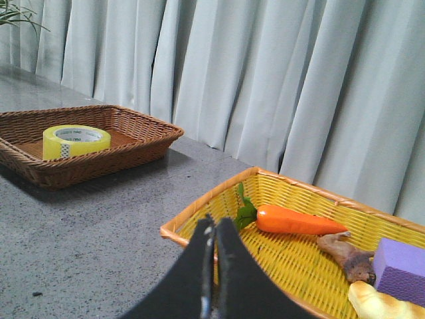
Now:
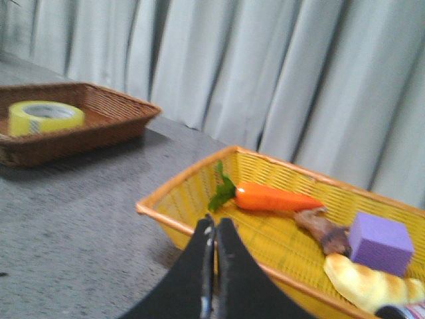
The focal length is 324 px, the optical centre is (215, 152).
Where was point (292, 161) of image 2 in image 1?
[313, 183]
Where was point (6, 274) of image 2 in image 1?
[41, 294]
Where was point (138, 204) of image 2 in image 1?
[161, 227]
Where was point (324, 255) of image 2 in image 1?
[347, 282]
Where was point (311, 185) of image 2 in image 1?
[334, 208]
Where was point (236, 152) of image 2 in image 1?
[257, 174]
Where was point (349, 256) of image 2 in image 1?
[373, 284]
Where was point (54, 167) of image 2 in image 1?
[83, 189]
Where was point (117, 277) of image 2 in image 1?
hidden
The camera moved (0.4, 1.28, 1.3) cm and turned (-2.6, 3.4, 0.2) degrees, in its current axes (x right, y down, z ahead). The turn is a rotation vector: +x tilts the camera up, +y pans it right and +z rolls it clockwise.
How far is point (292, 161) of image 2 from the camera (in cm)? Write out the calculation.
In image 1: (313, 183)
Lens distortion: small
Without the rotation = (313, 183) rotated by (2.6, -3.4, -0.2) degrees = (292, 168)
Parallax in y = 168 - 161 = 7 px, too small to triangulate
Estimated depth: about 73.1 cm
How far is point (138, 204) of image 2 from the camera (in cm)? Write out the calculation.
In image 1: (161, 227)
Lens distortion: small
Without the rotation = (161, 227) rotated by (2.6, -3.4, -0.2) degrees = (142, 213)
Parallax in y = 213 - 204 = 9 px, too small to triangulate
Estimated depth: about 34.5 cm
